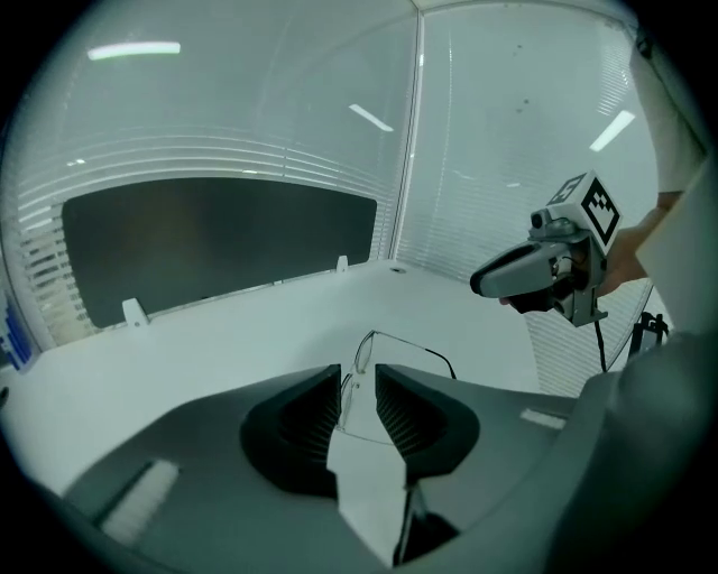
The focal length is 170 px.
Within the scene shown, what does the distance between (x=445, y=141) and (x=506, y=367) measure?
830 mm

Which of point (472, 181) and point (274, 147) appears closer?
point (274, 147)

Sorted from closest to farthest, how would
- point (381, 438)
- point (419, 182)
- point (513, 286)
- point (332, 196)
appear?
point (513, 286) → point (381, 438) → point (332, 196) → point (419, 182)

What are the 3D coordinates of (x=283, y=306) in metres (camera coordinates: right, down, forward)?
(-0.158, 0.046, 0.333)

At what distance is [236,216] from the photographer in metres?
0.275

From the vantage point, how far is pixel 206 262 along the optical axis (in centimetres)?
26.0

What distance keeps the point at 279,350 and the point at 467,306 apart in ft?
1.599

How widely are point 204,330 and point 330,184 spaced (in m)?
0.476

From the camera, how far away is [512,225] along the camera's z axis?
0.485 metres

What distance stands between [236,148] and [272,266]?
273 mm

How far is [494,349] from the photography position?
282mm

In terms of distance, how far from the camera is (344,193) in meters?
0.452

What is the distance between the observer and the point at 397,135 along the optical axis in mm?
579

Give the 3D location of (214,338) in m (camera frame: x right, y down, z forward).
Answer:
(-0.235, 0.087, 0.220)

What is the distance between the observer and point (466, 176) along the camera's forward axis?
0.548 m

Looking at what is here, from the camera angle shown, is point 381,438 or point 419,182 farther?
point 419,182

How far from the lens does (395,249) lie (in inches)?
32.40
